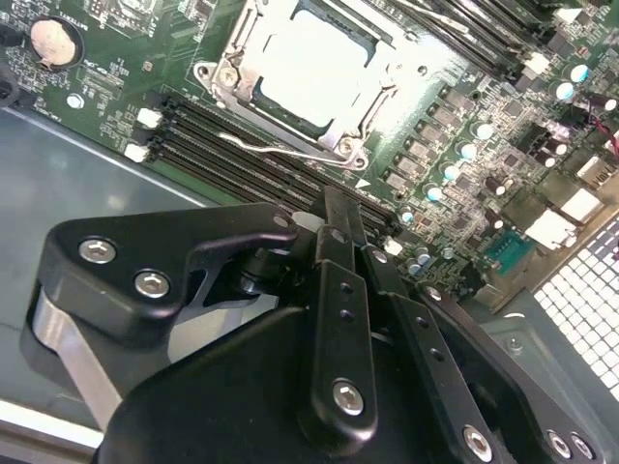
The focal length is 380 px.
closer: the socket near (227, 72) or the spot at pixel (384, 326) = the spot at pixel (384, 326)
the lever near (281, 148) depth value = 0.21 meters
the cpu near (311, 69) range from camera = 0.19 meters
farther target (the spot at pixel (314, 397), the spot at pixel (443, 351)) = the spot at pixel (443, 351)
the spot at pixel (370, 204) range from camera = 0.23 meters
